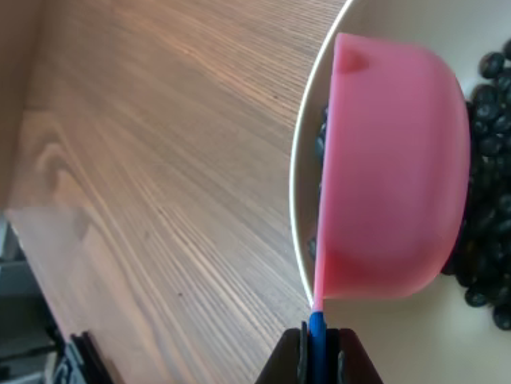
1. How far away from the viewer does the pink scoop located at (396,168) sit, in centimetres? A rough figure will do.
9cm
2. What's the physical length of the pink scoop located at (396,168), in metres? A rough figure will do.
0.06m
